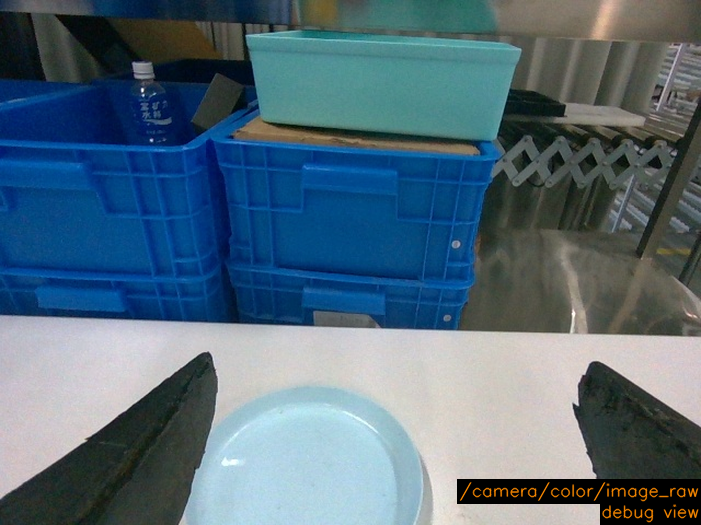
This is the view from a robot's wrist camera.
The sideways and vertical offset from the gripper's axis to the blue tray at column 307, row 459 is 54 mm to the left and 253 mm down.
